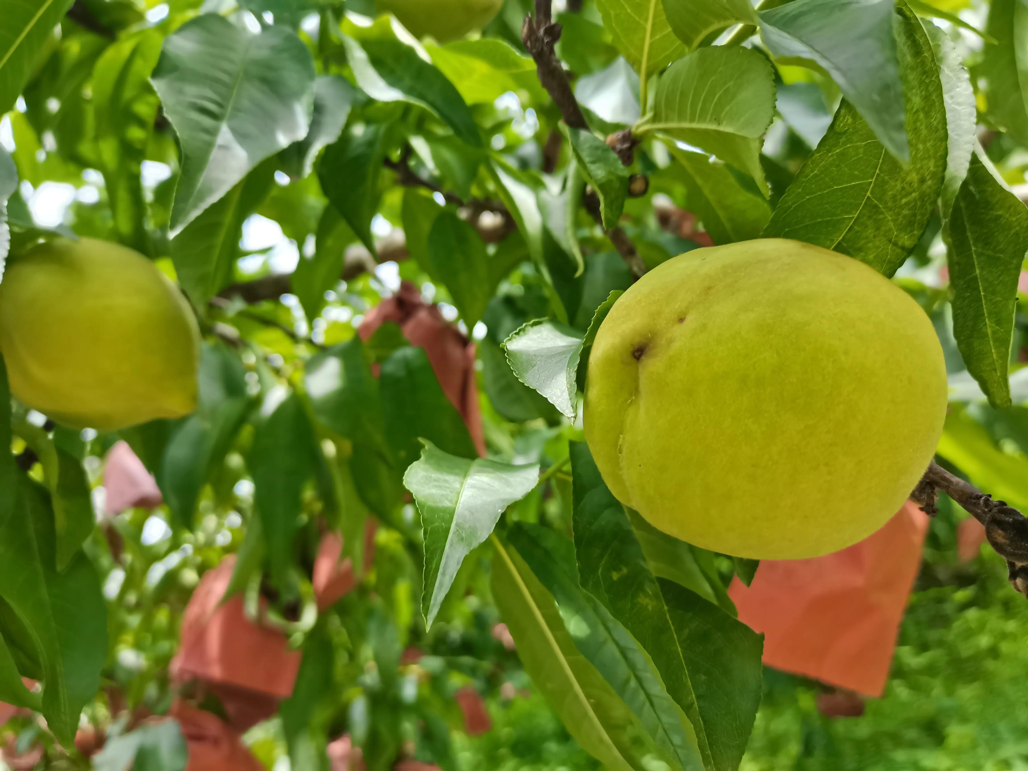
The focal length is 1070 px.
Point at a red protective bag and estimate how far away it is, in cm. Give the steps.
Position in the image: (838, 606)
Edge pixels: (764, 655), (926, 529)
Apparent size = sqrt((926 - 764)^2 + (655 - 529)^2) = 205 px
Actual size: about 11.0 cm
Distance = focal length * actual size / apparent size = 1070 * 11.0 / 205 = 57.4 cm
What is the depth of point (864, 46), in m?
0.353
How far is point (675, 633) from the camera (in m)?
0.428
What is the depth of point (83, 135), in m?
0.711
